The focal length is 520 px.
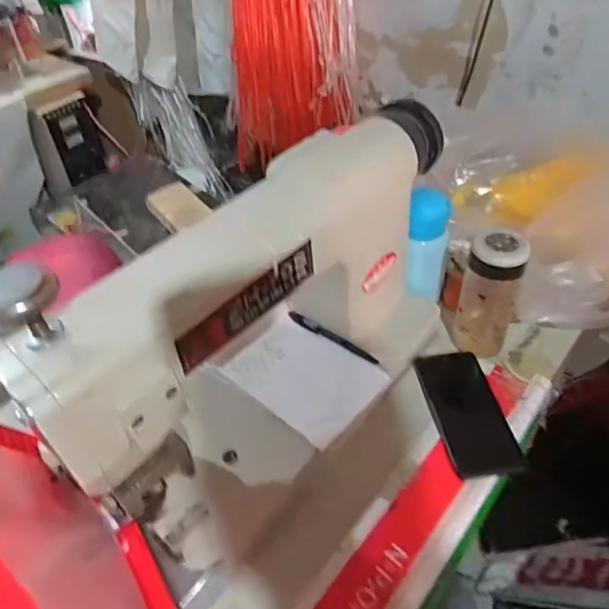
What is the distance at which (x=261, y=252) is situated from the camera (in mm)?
442

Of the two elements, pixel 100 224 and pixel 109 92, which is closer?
pixel 100 224

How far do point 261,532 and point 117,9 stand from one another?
1369mm

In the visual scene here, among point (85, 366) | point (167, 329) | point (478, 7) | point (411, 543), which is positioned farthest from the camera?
point (478, 7)

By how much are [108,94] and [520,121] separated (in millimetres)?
1465

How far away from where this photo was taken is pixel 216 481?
0.544 metres

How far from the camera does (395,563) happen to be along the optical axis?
1.721ft

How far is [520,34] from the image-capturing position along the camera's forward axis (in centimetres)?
86.1

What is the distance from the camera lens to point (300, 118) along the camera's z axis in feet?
3.479

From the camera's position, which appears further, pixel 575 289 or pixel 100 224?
pixel 100 224

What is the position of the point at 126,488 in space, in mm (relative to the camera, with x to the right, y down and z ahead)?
(-161, 165, 470)

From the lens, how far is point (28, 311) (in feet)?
1.124

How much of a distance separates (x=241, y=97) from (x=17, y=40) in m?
0.868

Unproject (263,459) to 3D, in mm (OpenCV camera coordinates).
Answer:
(-44, 162, 554)

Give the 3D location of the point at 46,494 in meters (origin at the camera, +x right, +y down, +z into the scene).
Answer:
(-0.256, 0.187, 0.513)

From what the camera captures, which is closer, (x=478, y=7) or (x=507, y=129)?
(x=478, y=7)

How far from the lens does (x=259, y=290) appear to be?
46.1 cm

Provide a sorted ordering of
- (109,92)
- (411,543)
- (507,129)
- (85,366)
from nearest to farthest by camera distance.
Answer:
(85,366) → (411,543) → (507,129) → (109,92)

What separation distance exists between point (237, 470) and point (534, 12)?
0.836 m

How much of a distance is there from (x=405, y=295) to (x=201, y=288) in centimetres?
33.4

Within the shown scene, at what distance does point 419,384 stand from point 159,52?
1188 mm

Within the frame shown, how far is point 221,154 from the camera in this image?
1.458 m

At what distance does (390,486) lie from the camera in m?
0.574
